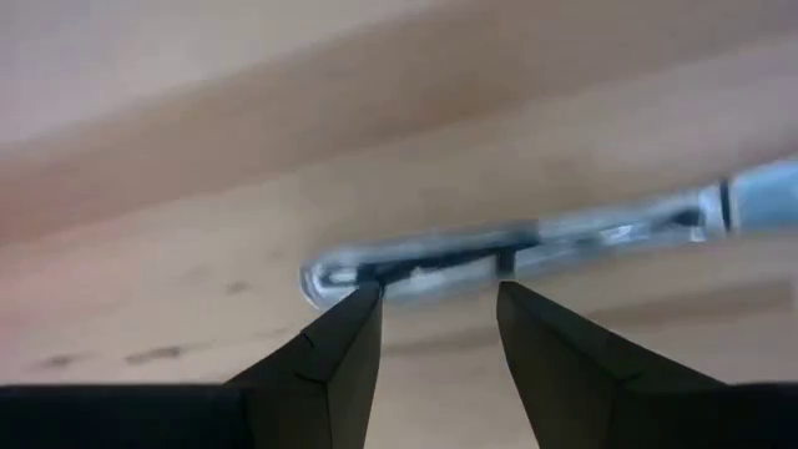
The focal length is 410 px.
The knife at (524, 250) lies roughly 26 mm from the fingertips.
